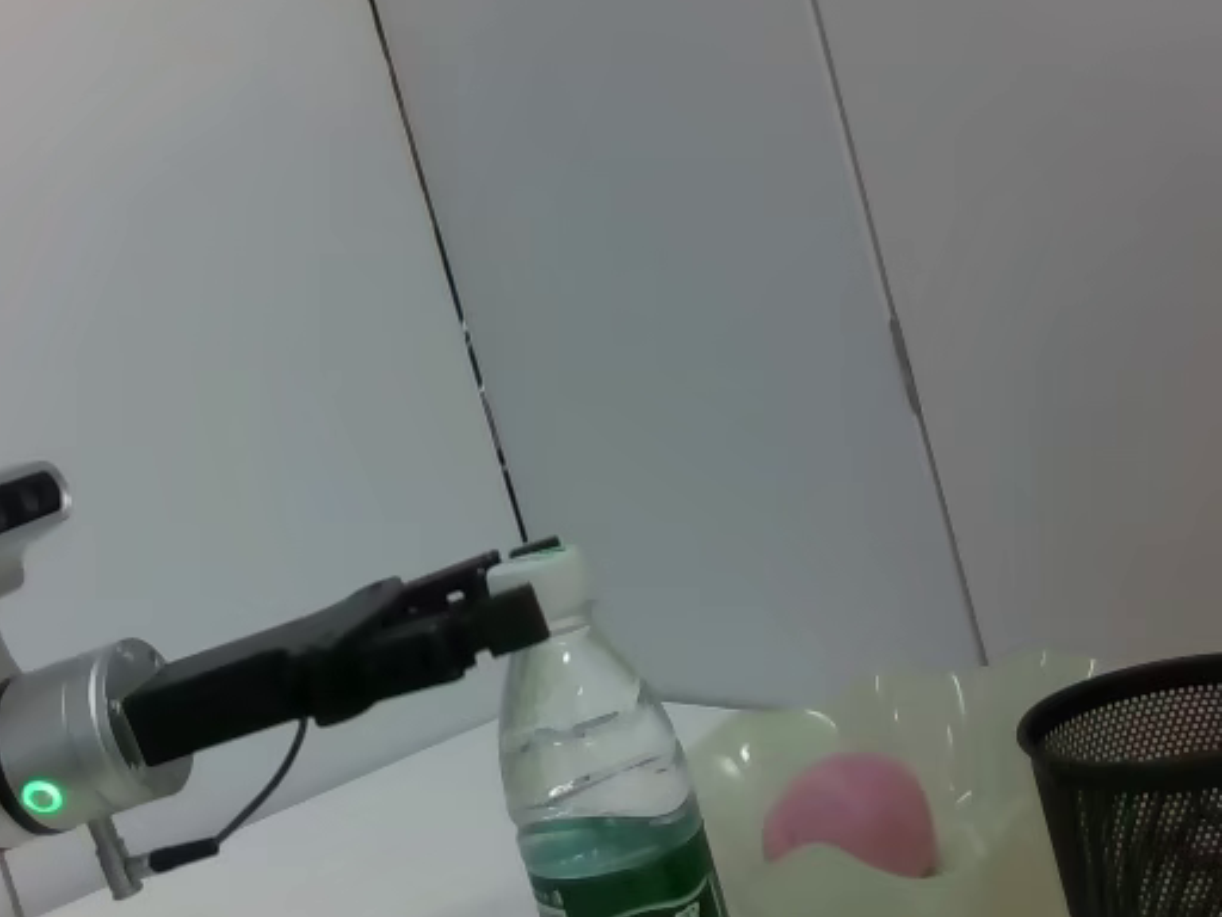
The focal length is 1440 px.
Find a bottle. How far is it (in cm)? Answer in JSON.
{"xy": [614, 829], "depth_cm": 44.9}
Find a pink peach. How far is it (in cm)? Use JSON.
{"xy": [853, 815], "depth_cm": 55.6}
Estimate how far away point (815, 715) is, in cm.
66.1
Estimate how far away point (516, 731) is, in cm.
46.7
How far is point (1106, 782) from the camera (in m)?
0.363
